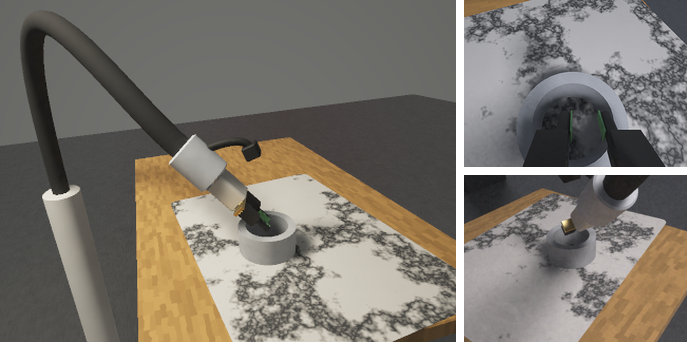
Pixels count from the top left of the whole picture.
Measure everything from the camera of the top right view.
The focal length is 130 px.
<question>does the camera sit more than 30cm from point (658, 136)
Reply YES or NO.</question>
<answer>NO</answer>
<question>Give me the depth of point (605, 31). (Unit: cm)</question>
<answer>around 23.3cm</answer>
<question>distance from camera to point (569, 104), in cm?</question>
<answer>around 17.7cm</answer>
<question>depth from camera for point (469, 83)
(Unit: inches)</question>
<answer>around 7.1in</answer>
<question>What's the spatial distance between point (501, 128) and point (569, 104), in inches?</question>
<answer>around 3.4in</answer>
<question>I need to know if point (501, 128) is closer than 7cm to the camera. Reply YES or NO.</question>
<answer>NO</answer>
